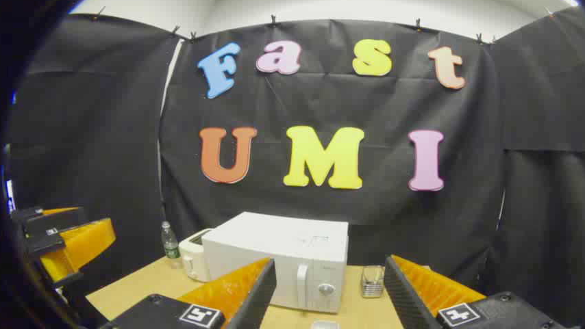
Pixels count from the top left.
Point to the stiff microwave, then give the depth in inches.
x=285, y=256, 20.1 inches
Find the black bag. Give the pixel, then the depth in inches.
Not in frame.
